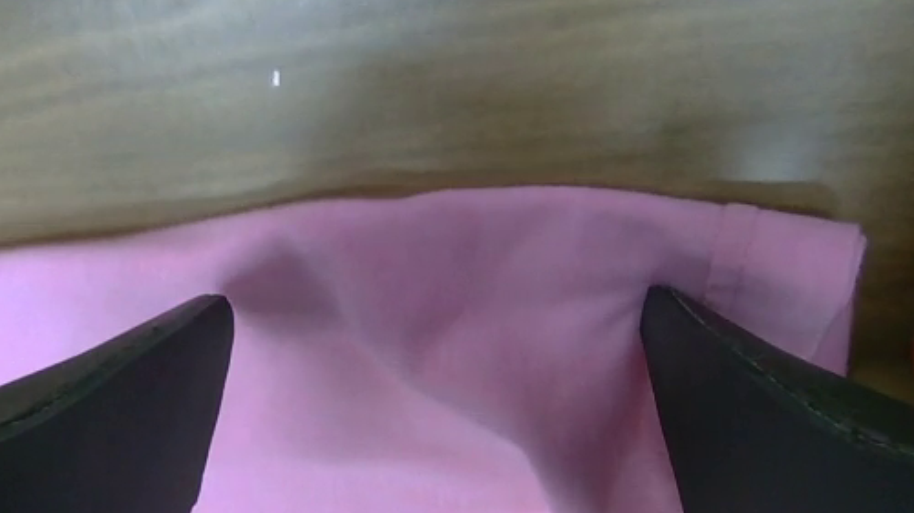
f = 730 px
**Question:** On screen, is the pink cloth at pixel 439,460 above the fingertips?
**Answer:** No.

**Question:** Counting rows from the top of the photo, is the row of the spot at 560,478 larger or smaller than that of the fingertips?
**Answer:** The row number is larger for the spot at 560,478.

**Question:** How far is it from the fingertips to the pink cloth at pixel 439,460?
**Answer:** The separation between the fingertips and the pink cloth at pixel 439,460 measures 3.8 centimetres.

